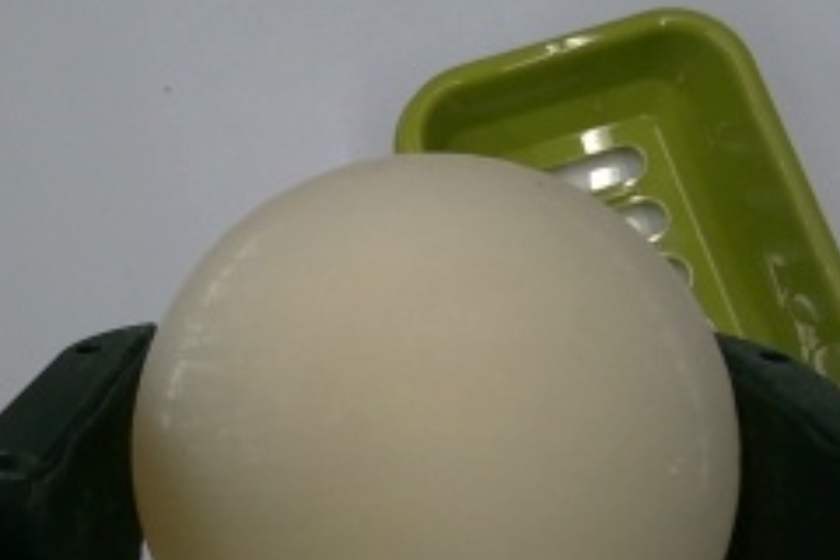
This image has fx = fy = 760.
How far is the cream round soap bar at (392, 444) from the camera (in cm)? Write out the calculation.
Real size ~ 6.4 cm
Edges: (134, 444), (736, 444)
Apparent size = 736 - 134 = 602 px
Distance = focal length * real size / apparent size = 760 * 6.4 / 602 = 8.1 cm
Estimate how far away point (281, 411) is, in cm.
7.8
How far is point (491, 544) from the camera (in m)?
0.075
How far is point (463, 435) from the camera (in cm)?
7.5
